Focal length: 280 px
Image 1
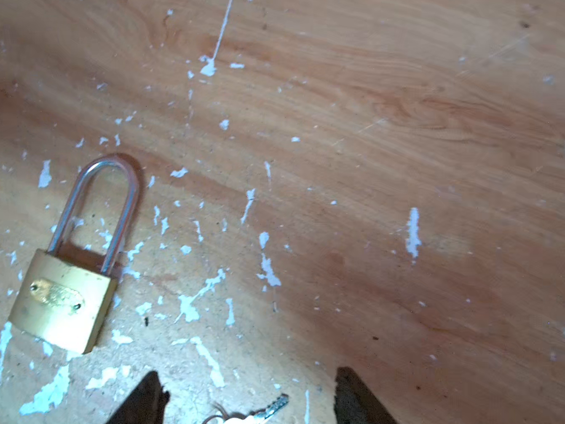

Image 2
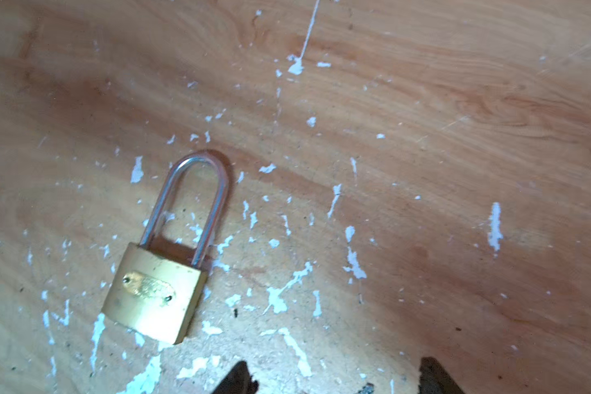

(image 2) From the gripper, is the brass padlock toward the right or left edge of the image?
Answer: left
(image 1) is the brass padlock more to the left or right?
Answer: left
